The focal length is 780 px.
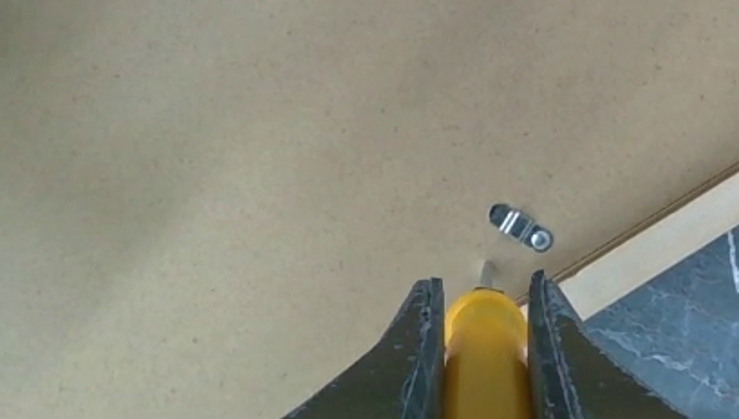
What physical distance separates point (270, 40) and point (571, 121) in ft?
0.318

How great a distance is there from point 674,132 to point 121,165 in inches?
6.82

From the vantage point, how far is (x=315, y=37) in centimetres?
24.5

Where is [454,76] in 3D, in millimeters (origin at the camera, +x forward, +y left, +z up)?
(244, -27, 42)

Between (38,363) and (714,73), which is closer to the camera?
(714,73)

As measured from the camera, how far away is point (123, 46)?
24.8cm

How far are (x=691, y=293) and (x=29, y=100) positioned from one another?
0.217 m

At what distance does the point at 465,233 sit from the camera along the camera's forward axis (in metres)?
0.249

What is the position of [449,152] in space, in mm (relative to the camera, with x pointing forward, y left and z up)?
(246, -26, 18)

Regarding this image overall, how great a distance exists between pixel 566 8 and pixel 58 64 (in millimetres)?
154

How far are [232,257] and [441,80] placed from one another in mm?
85

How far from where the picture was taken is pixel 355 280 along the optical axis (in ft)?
0.827

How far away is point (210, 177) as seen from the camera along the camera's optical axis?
0.822 ft

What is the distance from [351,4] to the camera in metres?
0.243

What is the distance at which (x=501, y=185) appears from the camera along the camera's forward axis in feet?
0.810

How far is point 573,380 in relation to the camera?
9.1cm

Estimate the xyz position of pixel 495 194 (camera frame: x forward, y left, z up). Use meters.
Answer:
(0.247, -0.041, 0.005)

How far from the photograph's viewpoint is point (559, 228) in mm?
248
